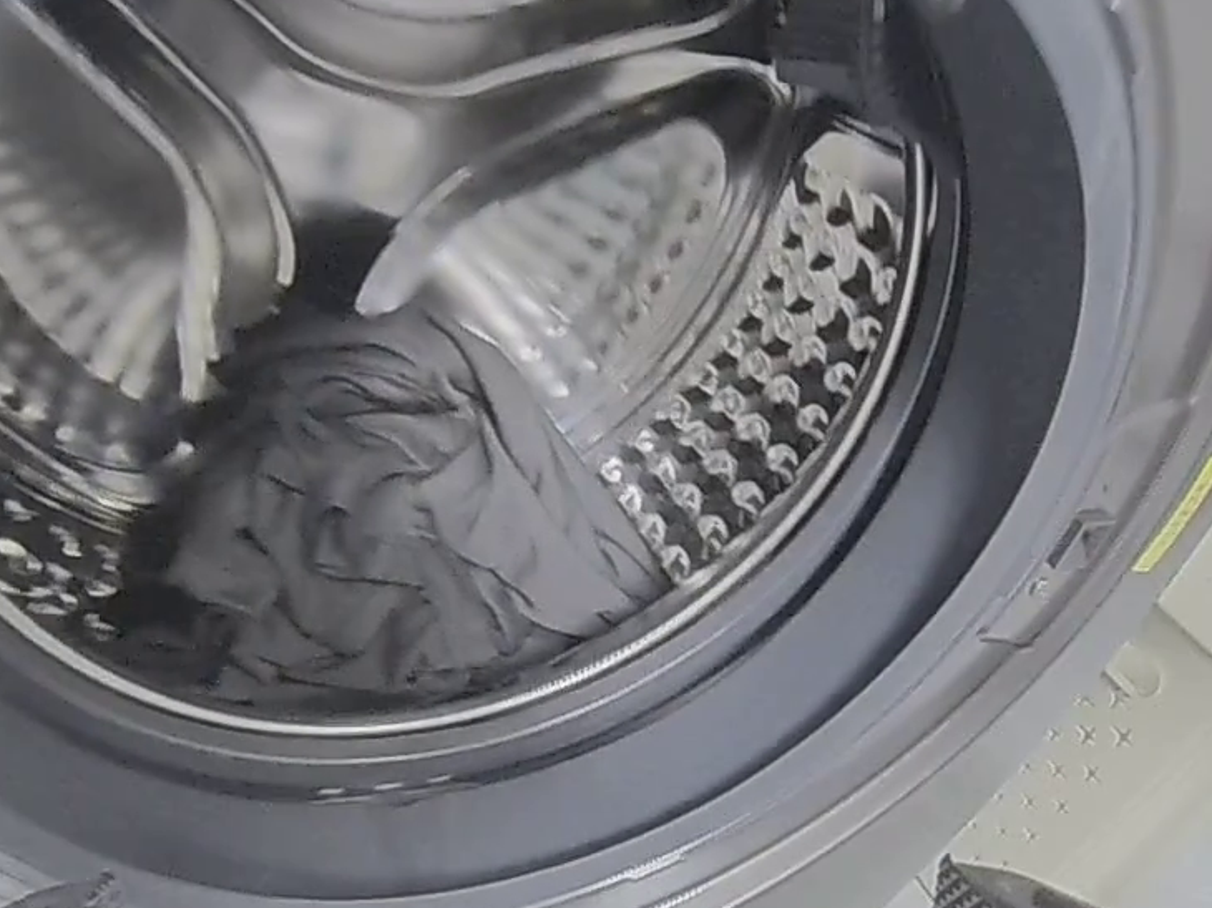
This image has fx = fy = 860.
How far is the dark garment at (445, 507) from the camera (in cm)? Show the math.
Real size ≈ 19.1 cm
Opposite edges: (179, 503), (622, 510)
Size in the image = sqrt((622 - 179)^2 + (510 - 503)^2) = 443 px
Distance = focal length * real size / size in the image = 860 * 19.1 / 443 = 37.1 cm
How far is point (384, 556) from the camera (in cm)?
35.2
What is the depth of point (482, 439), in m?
0.38
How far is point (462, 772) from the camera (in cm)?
31.0
